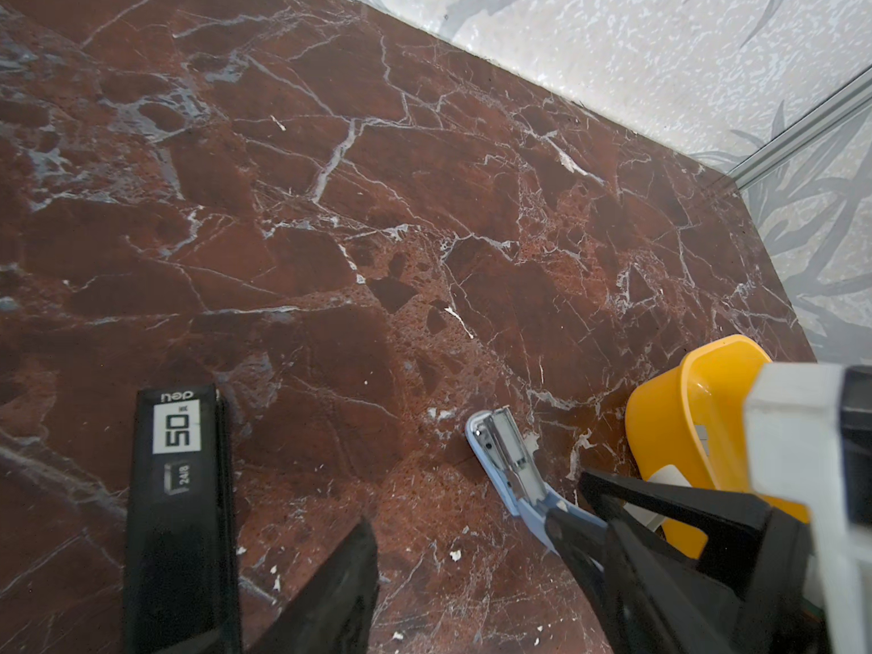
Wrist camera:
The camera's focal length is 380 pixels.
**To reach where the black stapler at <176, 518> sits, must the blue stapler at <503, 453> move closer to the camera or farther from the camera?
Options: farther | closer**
closer

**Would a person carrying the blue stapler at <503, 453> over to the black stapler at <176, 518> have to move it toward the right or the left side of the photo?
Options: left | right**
left

